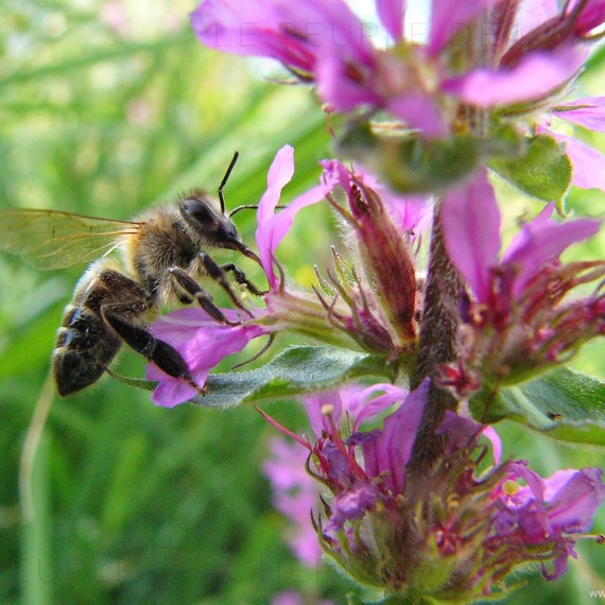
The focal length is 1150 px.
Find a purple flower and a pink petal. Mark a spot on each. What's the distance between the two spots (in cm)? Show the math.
Purple flower: pixel (217, 334), depth: about 6.0 cm
Pink petal: pixel (517, 80), depth: about 4.1 cm
Gap across the image: about 1.5 cm
Depth gap = 6.0 - 4.1 = 1.9 cm
Distance = sqrt(gap across the image^2 + depth gap^2) = sqrt(1.5^2 + 1.9^2) = 2.4 cm
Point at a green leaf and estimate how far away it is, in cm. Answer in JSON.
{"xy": [292, 376], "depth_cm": 5.6}
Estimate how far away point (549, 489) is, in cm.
5.8
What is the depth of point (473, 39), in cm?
4.9
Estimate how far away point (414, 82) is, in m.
0.046
